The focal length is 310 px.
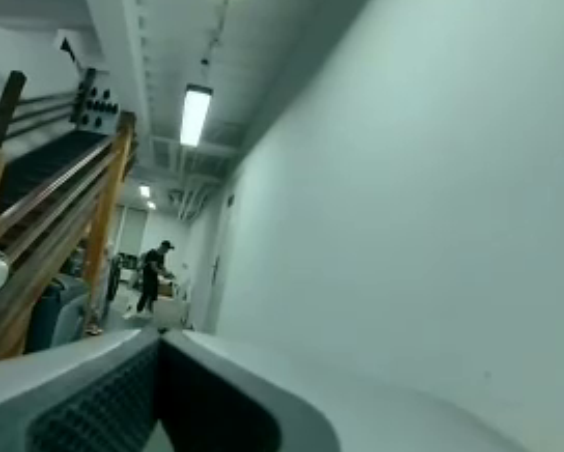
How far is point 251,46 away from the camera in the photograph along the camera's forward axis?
198.2 centimetres

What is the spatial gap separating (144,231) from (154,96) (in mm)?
2039

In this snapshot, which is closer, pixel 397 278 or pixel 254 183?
pixel 397 278

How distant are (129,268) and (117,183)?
5.816ft

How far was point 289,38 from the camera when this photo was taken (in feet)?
6.183

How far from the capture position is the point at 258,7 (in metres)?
1.611

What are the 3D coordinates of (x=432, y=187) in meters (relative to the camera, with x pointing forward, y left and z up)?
(0.800, -0.374, 0.085)

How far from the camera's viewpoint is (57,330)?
167.6 centimetres

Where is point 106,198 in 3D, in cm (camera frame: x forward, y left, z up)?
(249.6, 154.7, 22.8)

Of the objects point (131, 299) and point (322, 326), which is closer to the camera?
point (322, 326)

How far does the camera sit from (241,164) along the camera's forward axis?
3.305m

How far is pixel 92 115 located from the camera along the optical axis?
4.602 meters

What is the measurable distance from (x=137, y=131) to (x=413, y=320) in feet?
10.690

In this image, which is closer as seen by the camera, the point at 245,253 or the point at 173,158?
the point at 245,253

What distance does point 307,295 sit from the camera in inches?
53.69

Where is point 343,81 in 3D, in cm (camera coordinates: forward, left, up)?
(133.4, -29.3, 60.8)

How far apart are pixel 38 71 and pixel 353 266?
4146mm

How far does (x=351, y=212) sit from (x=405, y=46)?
1.866 feet

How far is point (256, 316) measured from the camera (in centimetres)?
193.7

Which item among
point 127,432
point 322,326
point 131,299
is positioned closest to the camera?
point 127,432

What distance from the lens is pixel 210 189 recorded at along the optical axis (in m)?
4.045

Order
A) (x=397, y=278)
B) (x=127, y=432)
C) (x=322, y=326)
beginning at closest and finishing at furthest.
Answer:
(x=127, y=432) < (x=397, y=278) < (x=322, y=326)

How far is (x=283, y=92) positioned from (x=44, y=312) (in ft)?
7.458
